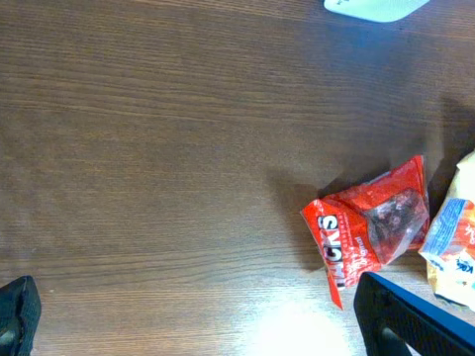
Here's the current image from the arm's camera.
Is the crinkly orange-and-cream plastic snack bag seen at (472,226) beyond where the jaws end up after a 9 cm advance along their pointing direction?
yes
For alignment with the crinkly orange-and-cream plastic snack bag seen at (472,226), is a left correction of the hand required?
no
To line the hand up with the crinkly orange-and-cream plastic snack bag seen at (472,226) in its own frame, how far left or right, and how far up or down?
right: 28.2 cm; down: 11.8 cm
